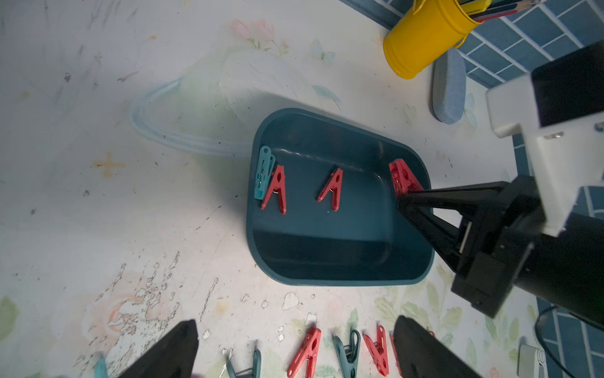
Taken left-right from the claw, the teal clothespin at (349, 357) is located 0.068 meters to the right.
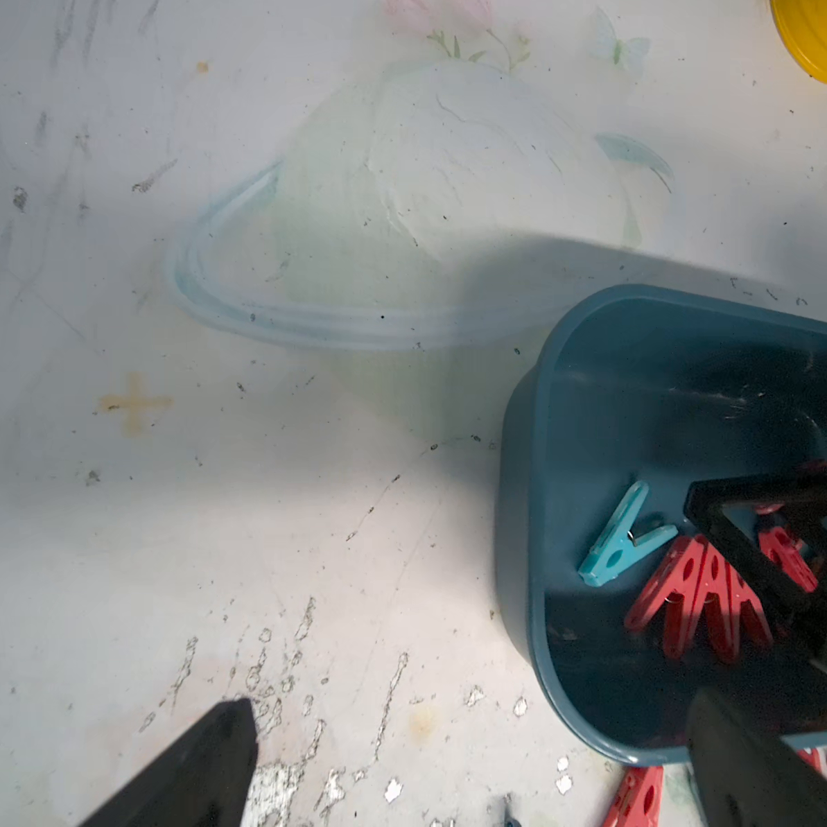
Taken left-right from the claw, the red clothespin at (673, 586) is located 0.099 meters to the right.
